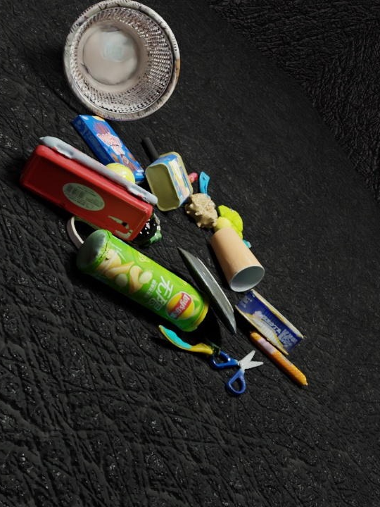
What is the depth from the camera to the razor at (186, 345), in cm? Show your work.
Edges: (158, 328), (219, 351)
Real size parallel to the image plane ≈ 10.3 cm
Apparent size = sqrt((219 - 158)^2 + (351 - 328)^2) = 65 px
Focal length ≈ 650 px
Depth = focal length * real size / apparent size = 650 * 10.3 / 65 = 103.0 cm
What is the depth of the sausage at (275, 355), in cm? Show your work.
Edges: (249, 332), (307, 385)
Real size parallel to the image plane ≈ 15.1 cm
Apparent size = sqrt((307 - 249)^2 + (385 - 332)^2) = 79 px
Depth = focal length * real size / apparent size = 650 * 15.1 / 79 = 124.2 cm
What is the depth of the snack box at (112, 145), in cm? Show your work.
Edges: (84, 114), (138, 184)
Real size parallel to the image plane ≈ 17.1 cm
Apparent size = sqrt((138 - 84)^2 + (184 - 114)^2) = 88 px
Depth = focal length * real size / apparent size = 650 * 17.1 / 88 = 126.3 cm
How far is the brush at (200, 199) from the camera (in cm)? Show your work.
Edges: (200, 173), (212, 228)
Real size parallel to the image plane ≈ 12.7 cm
Apparent size = sqrt((212 - 200)^2 + (228 - 173)^2) = 56 px
Depth = focal length * real size / apparent size = 650 * 12.7 / 56 = 147.4 cm
